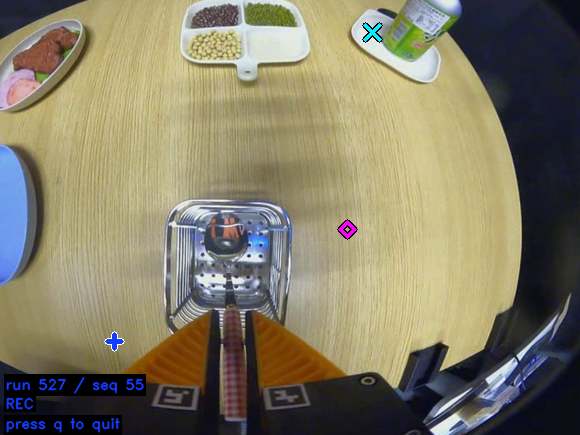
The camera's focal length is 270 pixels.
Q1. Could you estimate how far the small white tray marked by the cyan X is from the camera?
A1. roughly 29.0 cm

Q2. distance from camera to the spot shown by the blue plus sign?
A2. roughly 22.4 cm

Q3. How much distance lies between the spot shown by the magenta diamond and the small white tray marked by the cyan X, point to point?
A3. roughly 31.8 cm

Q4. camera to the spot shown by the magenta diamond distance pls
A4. roughly 26.6 cm

